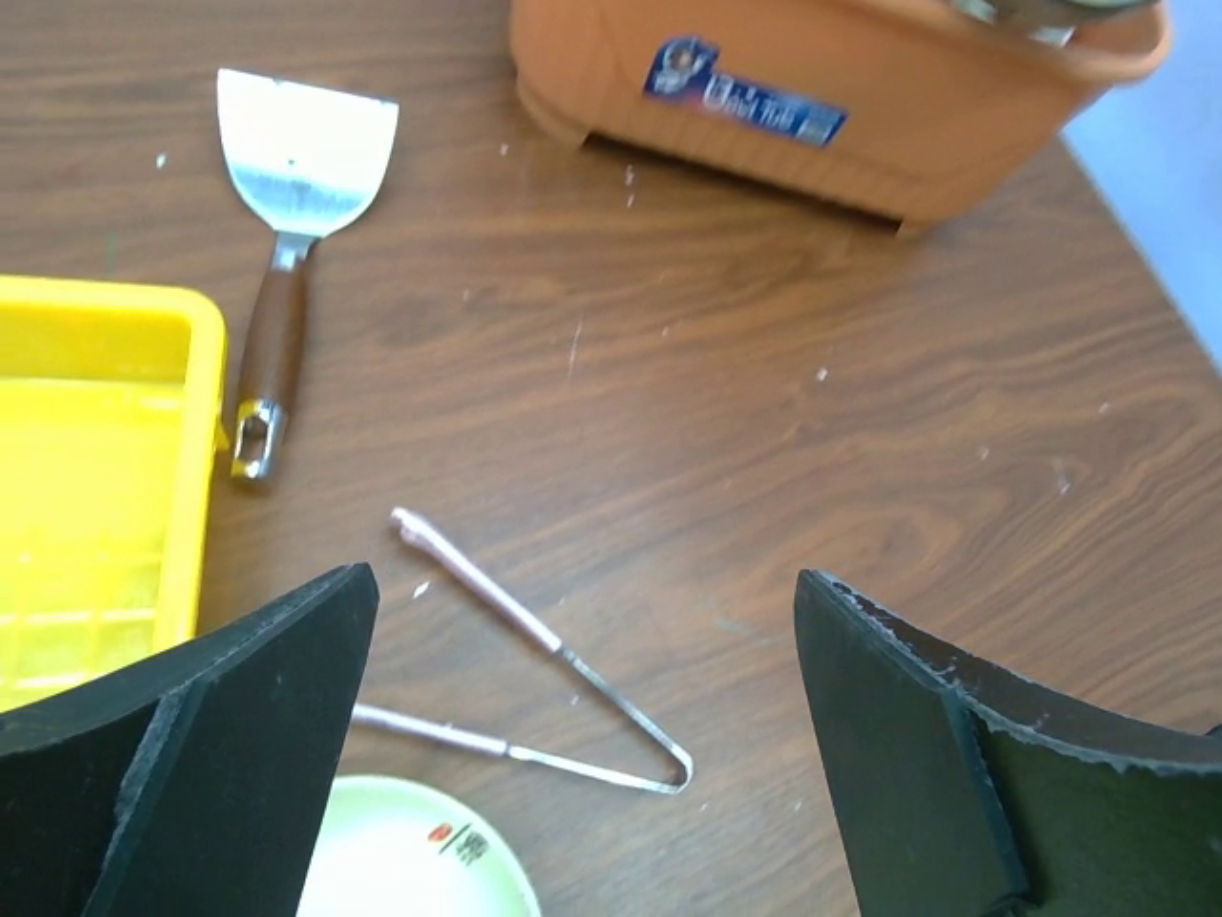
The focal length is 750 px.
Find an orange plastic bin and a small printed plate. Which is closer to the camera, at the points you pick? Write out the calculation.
Orange plastic bin: pixel (898, 109), depth ≈ 42.7 cm
Small printed plate: pixel (401, 849), depth ≈ 29.5 cm
Compare the depths: 29.5 < 42.7
Closer to the camera: small printed plate
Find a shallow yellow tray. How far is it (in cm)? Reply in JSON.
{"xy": [111, 367], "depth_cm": 33.0}
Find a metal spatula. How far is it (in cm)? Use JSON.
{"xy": [308, 148], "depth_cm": 39.9}
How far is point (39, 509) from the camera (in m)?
0.313
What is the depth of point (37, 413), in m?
0.326
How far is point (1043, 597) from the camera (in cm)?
45.3
